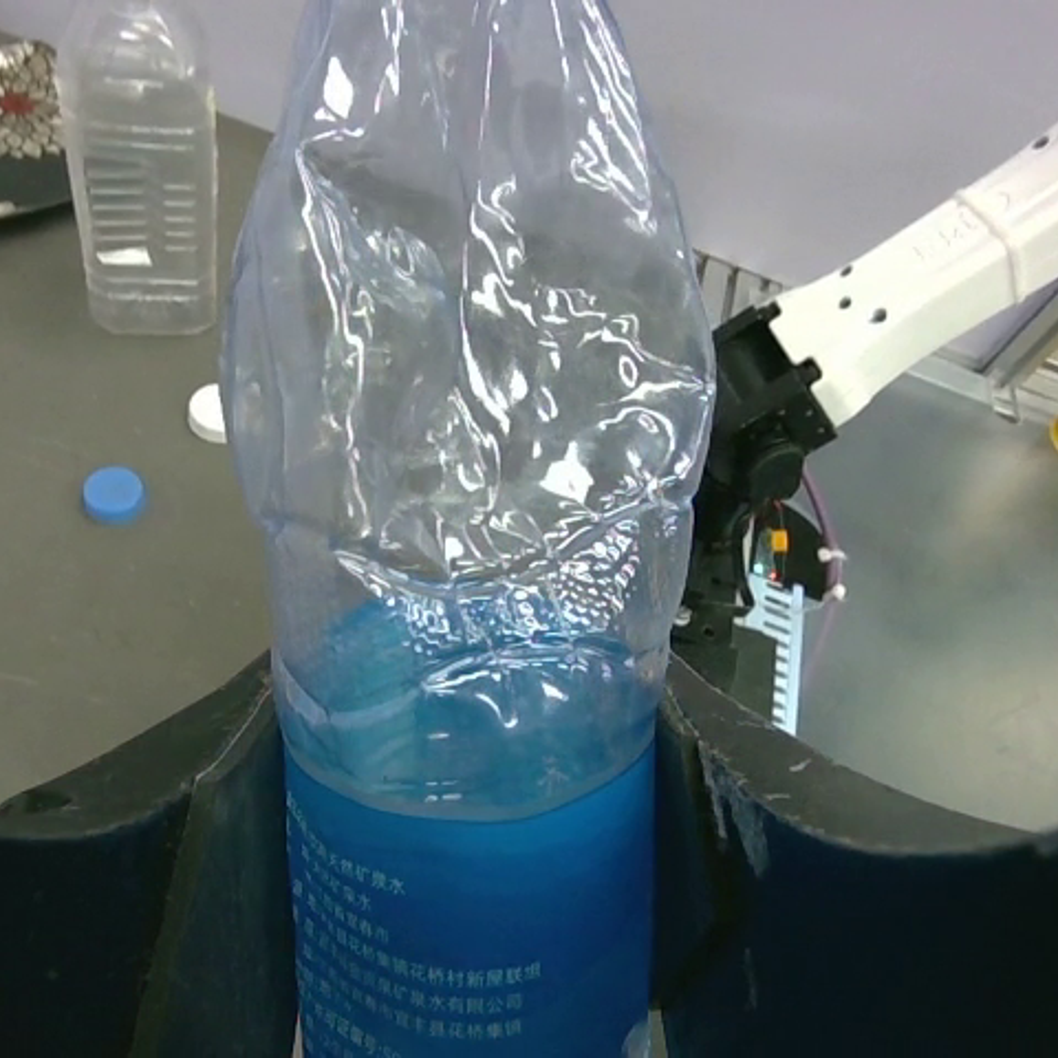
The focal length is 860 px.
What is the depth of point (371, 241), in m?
0.088
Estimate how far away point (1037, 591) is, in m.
0.620
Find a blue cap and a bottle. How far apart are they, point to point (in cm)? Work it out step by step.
Blue cap: at (113, 490), depth ≈ 49.1 cm
Bottle: at (133, 60), depth ≈ 43.9 cm
Difference in the image plane ≈ 22.1 cm
Depth difference = 49.1 - 43.9 = 5.2 cm
Straight-line distance = √(difference in the image plane² + depth difference²) = √(22.1² + 5.2²) = 22.7 cm
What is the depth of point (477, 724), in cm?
8.7
